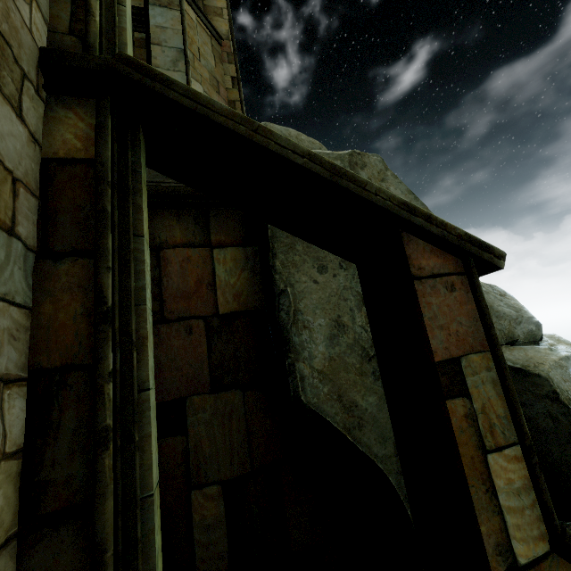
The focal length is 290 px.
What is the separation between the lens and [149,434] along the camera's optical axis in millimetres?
1726

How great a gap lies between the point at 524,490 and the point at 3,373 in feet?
11.0

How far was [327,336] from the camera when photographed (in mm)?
4242

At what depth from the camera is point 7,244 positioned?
1465mm

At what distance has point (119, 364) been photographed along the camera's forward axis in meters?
1.73

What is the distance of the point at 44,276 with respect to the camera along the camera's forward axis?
66.6 inches

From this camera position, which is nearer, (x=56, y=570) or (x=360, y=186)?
(x=56, y=570)

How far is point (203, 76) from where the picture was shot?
6707 mm

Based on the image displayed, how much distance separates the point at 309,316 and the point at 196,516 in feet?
9.98

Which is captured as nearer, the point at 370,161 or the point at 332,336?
the point at 332,336

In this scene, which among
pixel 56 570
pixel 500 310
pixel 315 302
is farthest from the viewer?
pixel 500 310

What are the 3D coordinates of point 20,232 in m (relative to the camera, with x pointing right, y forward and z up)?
(-1.44, 1.55, 0.29)

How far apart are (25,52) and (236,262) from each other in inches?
133

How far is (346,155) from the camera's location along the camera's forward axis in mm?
5109

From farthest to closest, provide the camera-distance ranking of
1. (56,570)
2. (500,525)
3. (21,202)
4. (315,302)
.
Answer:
(315,302)
(500,525)
(21,202)
(56,570)

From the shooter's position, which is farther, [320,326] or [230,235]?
[230,235]

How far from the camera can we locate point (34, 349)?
158 centimetres

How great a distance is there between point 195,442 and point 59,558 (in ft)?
9.03

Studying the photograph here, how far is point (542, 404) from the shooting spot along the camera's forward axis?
13.1 feet

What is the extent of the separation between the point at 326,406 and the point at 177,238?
137 inches

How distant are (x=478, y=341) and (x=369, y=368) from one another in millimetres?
2057

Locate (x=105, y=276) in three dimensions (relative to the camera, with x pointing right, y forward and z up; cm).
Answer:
(-109, 173, 6)

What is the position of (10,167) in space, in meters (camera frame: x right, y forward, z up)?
(-1.48, 1.53, 0.64)
